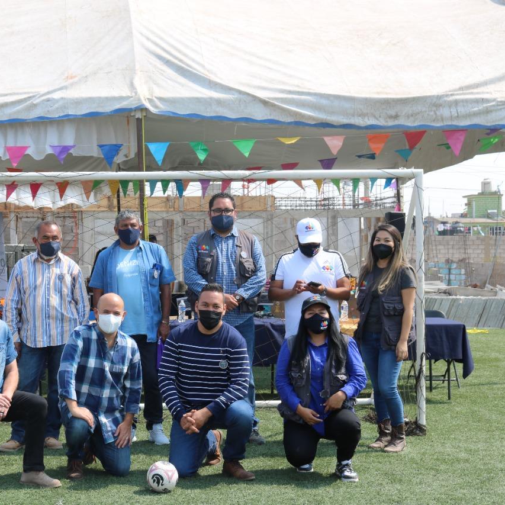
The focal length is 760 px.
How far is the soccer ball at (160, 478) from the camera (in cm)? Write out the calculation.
Edge pixels: (146, 476), (178, 476)
True span ≈ 18.2 cm
Span in the image = 178 - 146 = 32 px
Distance = focal length * true span / span in the image = 760 * 18.2 / 32 = 432.2 cm
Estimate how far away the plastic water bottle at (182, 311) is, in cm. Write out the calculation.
Edge pixels: (182, 298), (182, 322)
True span ≈ 23.0 cm
Span in the image = 322 - 298 = 24 px
Distance = focal length * true span / span in the image = 760 * 23.0 / 24 = 728.3 cm
